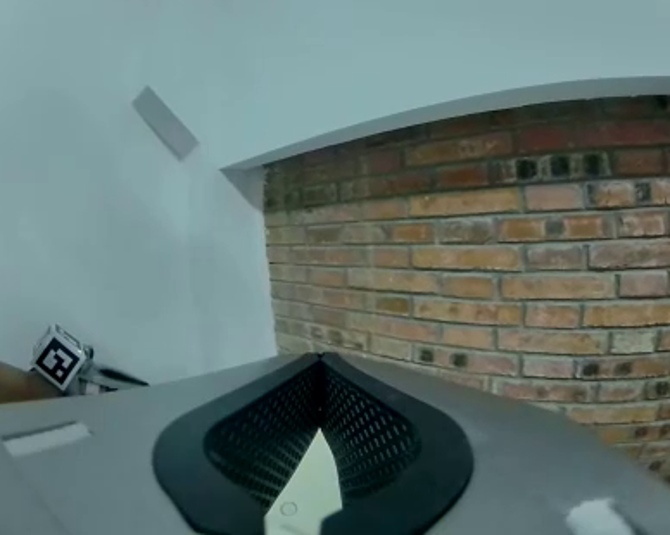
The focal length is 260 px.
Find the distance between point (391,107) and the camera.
397 millimetres
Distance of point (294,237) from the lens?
769 millimetres
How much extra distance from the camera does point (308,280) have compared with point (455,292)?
221 millimetres
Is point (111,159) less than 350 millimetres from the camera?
Nope
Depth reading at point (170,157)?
681 millimetres
